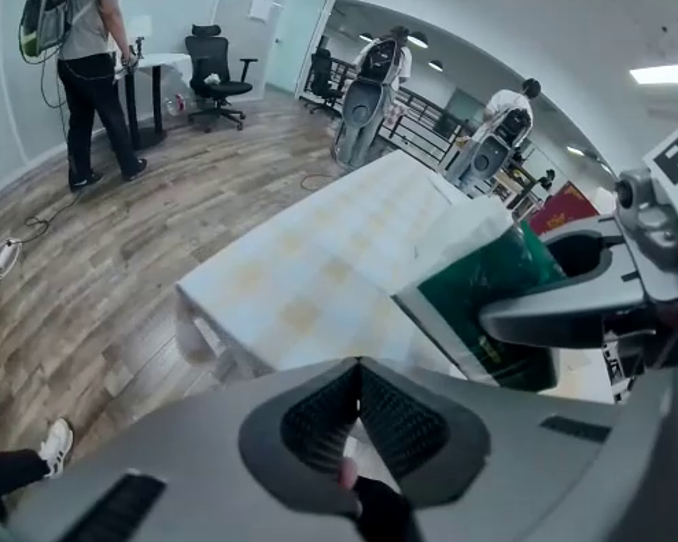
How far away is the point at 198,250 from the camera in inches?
39.22

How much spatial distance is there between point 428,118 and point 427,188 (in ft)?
11.70

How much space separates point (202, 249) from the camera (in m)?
1.01

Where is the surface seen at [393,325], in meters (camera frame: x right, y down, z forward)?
(0.061, 0.064, 0.229)

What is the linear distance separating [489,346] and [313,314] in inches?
6.14

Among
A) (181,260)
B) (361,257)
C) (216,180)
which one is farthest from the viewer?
(216,180)

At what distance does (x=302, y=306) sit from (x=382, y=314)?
0.09 metres

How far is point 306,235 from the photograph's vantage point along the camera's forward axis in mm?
264

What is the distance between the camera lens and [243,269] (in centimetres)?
20.9

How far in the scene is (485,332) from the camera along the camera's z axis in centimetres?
11.7

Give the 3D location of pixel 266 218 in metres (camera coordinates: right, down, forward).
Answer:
(-0.464, -0.329, 1.281)

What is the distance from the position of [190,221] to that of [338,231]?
3.917 feet

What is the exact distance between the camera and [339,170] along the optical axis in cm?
197.5

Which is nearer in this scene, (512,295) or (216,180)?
(512,295)

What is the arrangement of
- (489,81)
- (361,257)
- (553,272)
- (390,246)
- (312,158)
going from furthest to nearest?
(489,81), (312,158), (390,246), (361,257), (553,272)

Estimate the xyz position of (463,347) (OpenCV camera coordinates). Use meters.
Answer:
(0.088, 0.057, 0.130)

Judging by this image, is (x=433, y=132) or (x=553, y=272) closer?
(x=553, y=272)

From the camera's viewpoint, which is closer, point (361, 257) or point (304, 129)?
point (361, 257)

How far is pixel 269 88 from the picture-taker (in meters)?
3.14

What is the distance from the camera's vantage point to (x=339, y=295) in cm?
22.9

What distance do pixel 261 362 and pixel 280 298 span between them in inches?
2.50

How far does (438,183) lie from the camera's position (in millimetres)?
584

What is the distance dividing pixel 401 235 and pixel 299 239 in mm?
175
